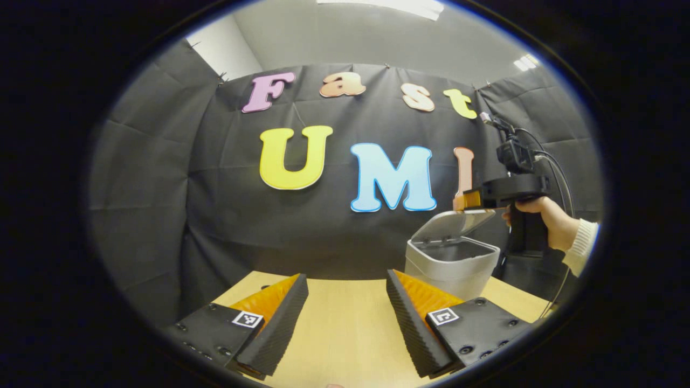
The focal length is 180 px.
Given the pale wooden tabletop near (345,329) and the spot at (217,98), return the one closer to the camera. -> The pale wooden tabletop near (345,329).
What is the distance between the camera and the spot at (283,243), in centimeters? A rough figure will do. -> 70 centimeters.
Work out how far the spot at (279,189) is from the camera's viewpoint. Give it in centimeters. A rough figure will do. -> 71 centimeters.
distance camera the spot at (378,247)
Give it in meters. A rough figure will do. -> 0.71 meters.
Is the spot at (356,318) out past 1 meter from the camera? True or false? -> False.
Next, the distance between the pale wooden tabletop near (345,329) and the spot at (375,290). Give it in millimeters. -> 285 millimeters.
